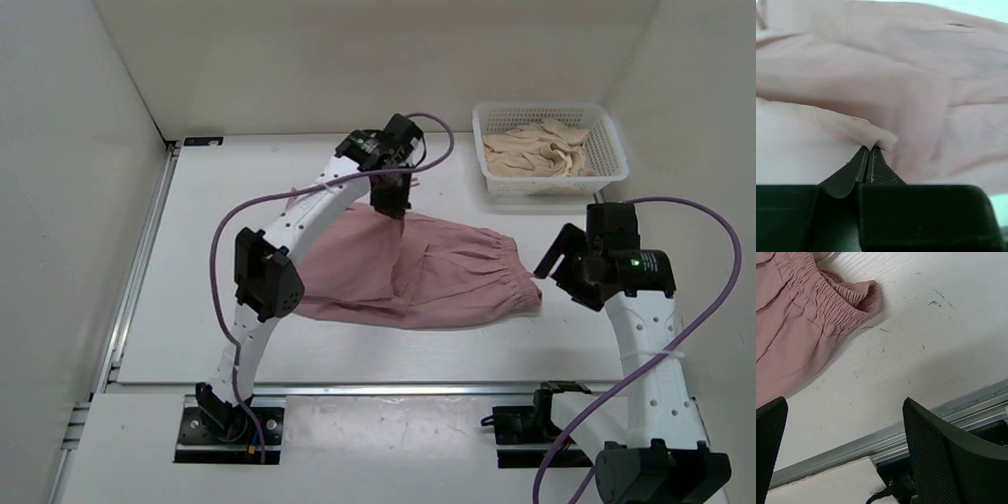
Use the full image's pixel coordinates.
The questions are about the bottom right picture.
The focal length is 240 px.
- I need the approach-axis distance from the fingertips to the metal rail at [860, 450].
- 0.070 meters
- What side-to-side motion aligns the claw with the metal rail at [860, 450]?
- Right: 0.016 meters
